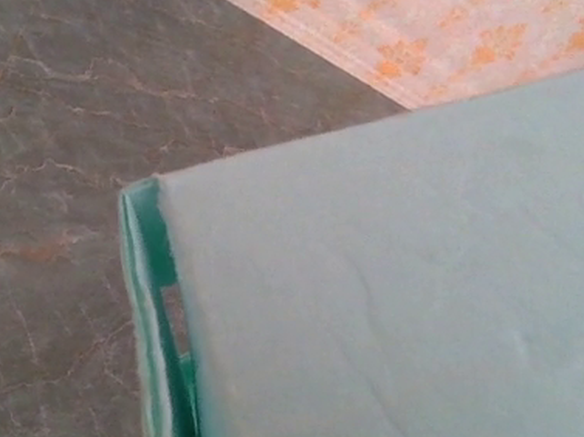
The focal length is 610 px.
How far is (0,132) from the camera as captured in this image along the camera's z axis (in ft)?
0.83

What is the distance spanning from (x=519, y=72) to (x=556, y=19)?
65 mm

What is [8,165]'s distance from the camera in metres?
0.25

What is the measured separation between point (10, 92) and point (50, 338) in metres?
0.12

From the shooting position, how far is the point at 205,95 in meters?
0.39

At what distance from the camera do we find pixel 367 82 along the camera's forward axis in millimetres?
593

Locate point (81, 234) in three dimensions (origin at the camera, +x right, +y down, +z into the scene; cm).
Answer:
(-9.3, 0.7, 26.0)

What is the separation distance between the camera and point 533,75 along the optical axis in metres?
0.65

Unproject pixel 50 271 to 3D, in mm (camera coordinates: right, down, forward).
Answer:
(-99, 22, 238)

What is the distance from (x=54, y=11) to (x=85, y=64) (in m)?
0.03

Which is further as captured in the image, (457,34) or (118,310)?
(457,34)

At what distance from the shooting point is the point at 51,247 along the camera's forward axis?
0.804 ft

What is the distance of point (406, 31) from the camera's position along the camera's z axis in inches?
21.70

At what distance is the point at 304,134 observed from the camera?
1.493 feet

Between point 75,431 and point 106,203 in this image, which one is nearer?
point 75,431

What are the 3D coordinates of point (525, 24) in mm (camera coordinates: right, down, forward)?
(205, -171, 581)

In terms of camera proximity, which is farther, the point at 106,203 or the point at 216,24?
the point at 216,24

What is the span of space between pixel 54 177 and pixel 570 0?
1.605 ft

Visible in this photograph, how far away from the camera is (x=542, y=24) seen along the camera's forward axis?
58.7 centimetres

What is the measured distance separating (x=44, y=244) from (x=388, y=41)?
0.40m

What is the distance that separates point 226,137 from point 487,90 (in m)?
0.37

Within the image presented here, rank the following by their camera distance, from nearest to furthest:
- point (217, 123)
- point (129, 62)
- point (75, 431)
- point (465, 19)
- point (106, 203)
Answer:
point (75, 431)
point (106, 203)
point (129, 62)
point (217, 123)
point (465, 19)

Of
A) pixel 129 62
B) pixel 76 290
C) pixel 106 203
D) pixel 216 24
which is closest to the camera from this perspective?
pixel 76 290
